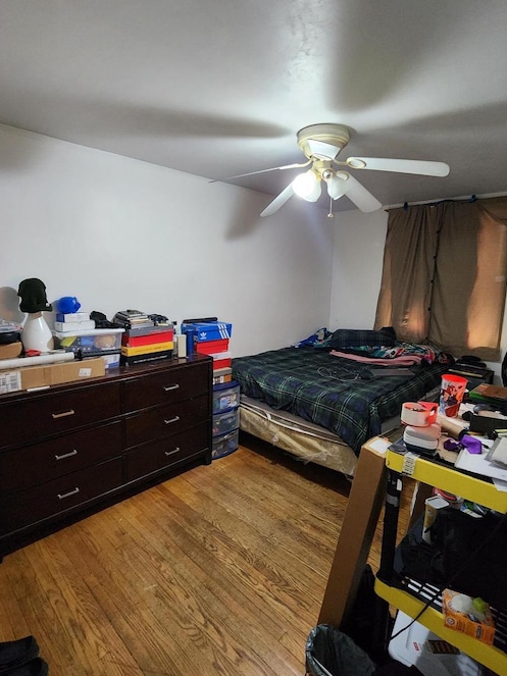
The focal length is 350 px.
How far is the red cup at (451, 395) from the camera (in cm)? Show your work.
Edge pixels: (456, 374), (449, 417)
Actual size ≈ 17.0 cm
Apparent size = sqrt((456 - 449)^2 + (417 - 374)^2) = 44 px
Depth = focal length * actual size / apparent size = 350 * 17.0 / 44 = 135.2 cm
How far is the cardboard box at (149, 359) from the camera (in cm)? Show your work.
Edge pixels: (120, 359), (172, 356)
Actual size ≈ 36.2 cm
Apparent size = sqrt((172 - 120)^2 + (359 - 356)^2) = 52 px
Depth = focal length * actual size / apparent size = 350 * 36.2 / 52 = 243.7 cm
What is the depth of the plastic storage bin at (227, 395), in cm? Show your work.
Edge pixels: (226, 383), (226, 413)
Actual size ≈ 24.0 cm
Apparent size = 413 - 383 = 30 px
Depth = focal length * actual size / apparent size = 350 * 24.0 / 30 = 280.0 cm
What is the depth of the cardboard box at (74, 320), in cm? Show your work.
Edge pixels: (55, 324), (91, 320)
Actual size ≈ 22.5 cm
Apparent size = sqrt((91 - 55)^2 + (324 - 320)^2) = 36 px
Depth = focal length * actual size / apparent size = 350 * 22.5 / 36 = 218.8 cm
